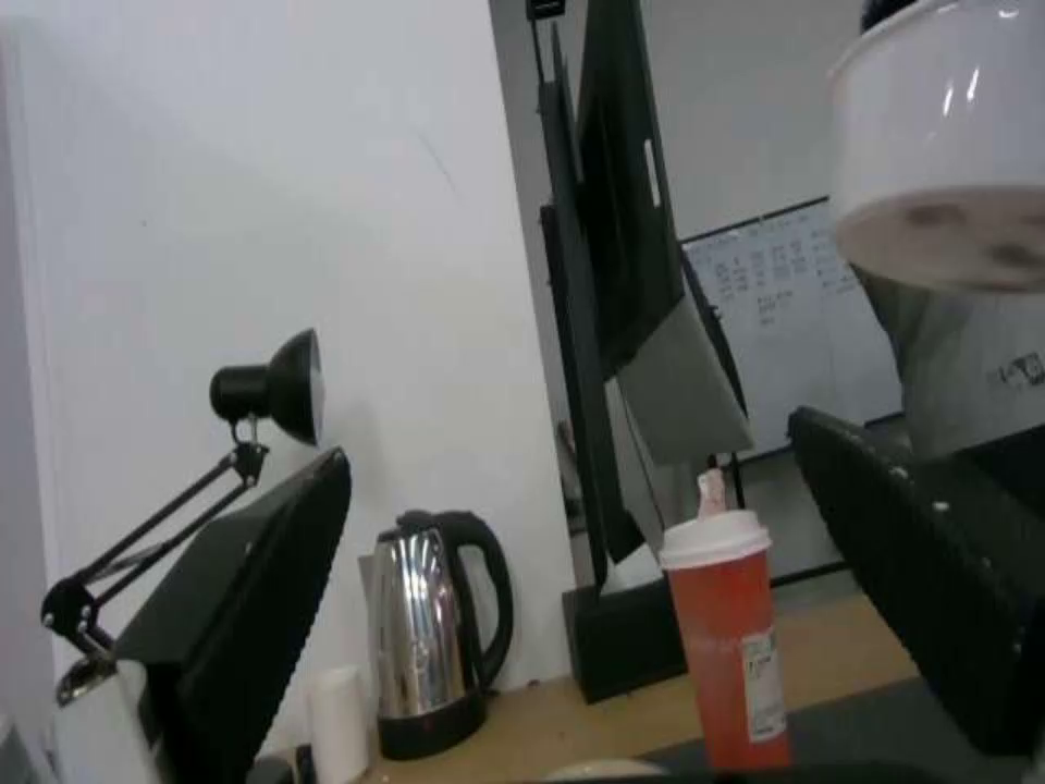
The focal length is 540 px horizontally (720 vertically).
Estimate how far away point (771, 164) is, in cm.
323.2
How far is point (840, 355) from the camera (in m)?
2.96
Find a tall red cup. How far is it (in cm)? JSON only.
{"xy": [713, 556], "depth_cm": 39.2}
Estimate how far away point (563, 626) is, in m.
0.86
